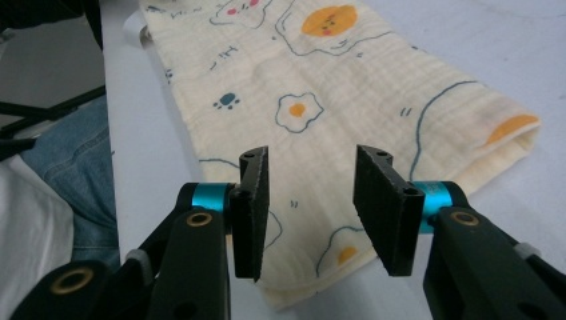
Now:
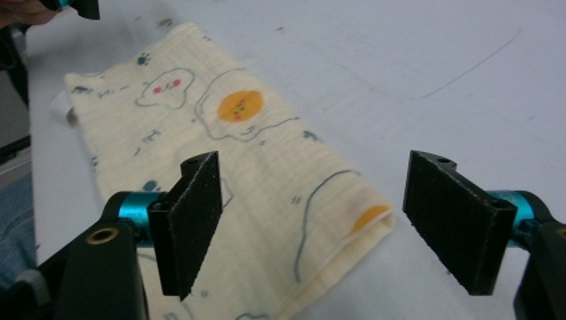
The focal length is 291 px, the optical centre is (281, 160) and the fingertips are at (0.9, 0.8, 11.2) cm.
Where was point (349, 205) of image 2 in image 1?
[481, 114]
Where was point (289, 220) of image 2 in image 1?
[396, 132]
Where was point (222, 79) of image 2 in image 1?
out of view
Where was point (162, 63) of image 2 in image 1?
out of view
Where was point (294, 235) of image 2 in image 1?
[404, 148]
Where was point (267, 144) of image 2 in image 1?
[365, 56]
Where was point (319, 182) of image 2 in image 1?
[437, 91]
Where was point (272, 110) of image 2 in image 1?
[370, 22]
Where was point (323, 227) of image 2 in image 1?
[446, 138]
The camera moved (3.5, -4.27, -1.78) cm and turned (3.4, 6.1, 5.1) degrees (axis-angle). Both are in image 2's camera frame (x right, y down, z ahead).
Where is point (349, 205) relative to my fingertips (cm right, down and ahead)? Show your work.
Match in image 1: (481, 114)
Lens distortion: small
Without the rotation = (481, 114) rotated by (-3.4, -6.1, -5.1) degrees = (433, 119)
Shift in y = 119 - 205 = -86 px
Pixels from centre = 119 - 160 = -41 px
Depth = (focal length * move down - pixels from centre * move ahead) / shift = (291 * (-4.27) - (-41) * (-1.78)) / (-86) = (-1242.57 - 72.98) / (-86) = -1315.55 / (-86) = 15.3 cm
Right of the camera = (x - centre x) * depth / focal length = (349 - 281) * 15.3 / 291 = 3.6 cm
Down from the camera = (y - centre y) * depth / focal length = (205 - 160) * 15.3 / 291 = 2.4 cm
From the fingertips = (right, down, depth) - fingertips = (3.6, 2.4, 15.3) - (0.9, 0.8, 11.2) = (2.7, 1.6, 4.1) cm
Between the fingers? no
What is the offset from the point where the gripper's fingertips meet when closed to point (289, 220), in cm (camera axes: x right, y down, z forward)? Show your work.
Match in image 1: (396, 132)
Lens distortion: small
Without the rotation = (396, 132) rotated by (-3.4, -6.1, -5.1) degrees = (359, 142)
Shift in y = 142 - 220 = -78 px
Pixels from centre = 142 - 160 = -18 px
Depth = (focal length * move down - pixels from centre * move ahead) / shift = (291 * (-4.27) - (-18) * (-1.78)) / (-78) = (-1242.57 - 32.04) / (-78) = -1274.61 / (-78) = 16.3 cm
Right of the camera = (x - centre x) * depth / focal length = (289 - 281) * 16.3 / 291 = 0.4 cm
Down from the camera = (y - centre y) * depth / focal length = (220 - 160) * 16.3 / 291 = 3.4 cm
From the fingertips = (right, down, depth) - fingertips = (0.4, 3.4, 16.3) - (0.9, 0.8, 11.2) = (-0.5, 2.6, 5.1) cm
Between the fingers? no
